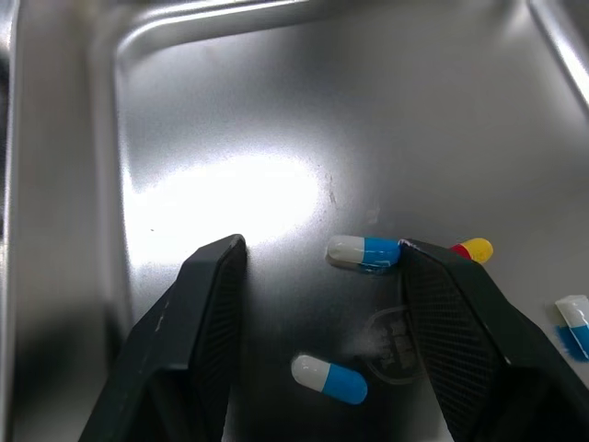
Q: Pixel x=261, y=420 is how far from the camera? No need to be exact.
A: 9 cm
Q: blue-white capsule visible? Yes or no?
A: yes
